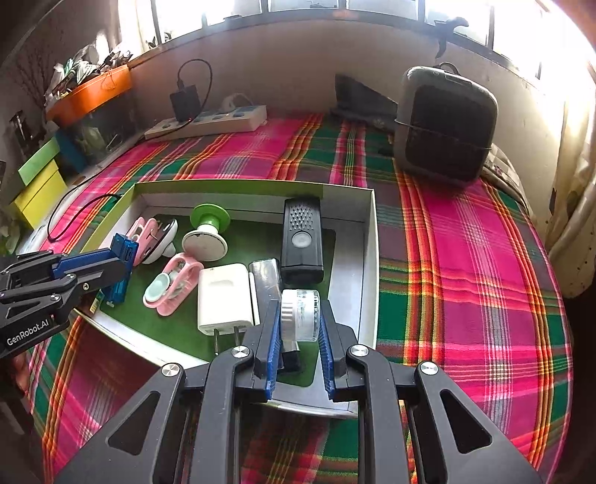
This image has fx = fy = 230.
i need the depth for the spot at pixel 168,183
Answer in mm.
I'd say 192 millimeters.
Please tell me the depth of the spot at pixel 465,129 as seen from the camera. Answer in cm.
Roughly 17 centimeters from the viewpoint.
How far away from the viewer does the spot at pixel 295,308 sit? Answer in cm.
It's about 11 centimeters away.
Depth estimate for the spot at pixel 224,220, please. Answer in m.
0.17 meters, roughly.
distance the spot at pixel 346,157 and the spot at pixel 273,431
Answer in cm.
29 centimeters
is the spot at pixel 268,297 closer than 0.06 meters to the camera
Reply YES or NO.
NO
